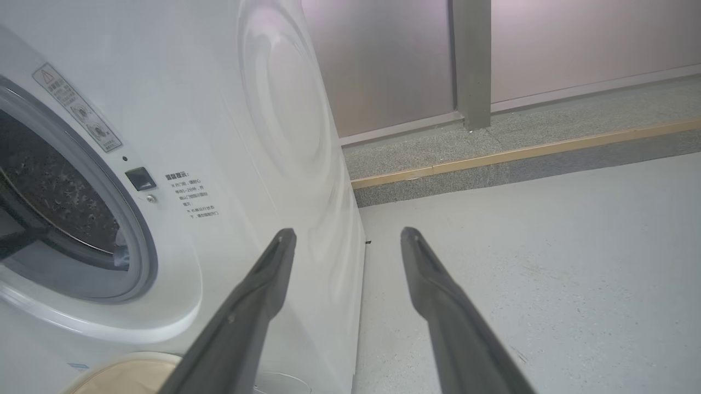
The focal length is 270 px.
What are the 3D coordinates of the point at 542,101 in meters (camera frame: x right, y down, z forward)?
(0.723, -0.348, 0.981)

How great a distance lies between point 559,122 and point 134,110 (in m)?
1.133

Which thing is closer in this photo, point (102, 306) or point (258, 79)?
point (258, 79)

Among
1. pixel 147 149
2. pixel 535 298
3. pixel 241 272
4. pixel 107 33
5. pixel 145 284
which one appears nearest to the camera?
pixel 107 33

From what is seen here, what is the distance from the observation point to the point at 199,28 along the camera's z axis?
0.218 m

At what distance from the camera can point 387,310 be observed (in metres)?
0.596

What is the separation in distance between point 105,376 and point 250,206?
436 millimetres

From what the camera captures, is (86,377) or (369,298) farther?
(369,298)

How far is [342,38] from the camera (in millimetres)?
973

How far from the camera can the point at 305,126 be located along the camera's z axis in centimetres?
42.8

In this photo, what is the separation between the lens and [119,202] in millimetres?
273

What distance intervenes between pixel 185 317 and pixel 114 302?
12.3cm

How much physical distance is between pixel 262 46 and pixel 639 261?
81.1cm

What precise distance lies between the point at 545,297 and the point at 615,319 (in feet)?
0.365

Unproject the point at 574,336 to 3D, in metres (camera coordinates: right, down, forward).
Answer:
(0.398, 0.249, 0.455)

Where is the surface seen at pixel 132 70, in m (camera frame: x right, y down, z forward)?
(-0.154, -0.089, 0.188)

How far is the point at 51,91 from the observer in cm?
21.8

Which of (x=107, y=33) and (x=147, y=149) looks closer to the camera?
(x=107, y=33)

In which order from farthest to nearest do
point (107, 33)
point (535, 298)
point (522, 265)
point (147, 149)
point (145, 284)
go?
1. point (522, 265)
2. point (535, 298)
3. point (145, 284)
4. point (147, 149)
5. point (107, 33)

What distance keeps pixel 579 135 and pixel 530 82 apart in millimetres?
305

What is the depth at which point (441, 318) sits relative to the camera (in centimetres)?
7.6

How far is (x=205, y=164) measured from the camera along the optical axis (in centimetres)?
22.2

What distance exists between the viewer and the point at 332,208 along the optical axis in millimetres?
504
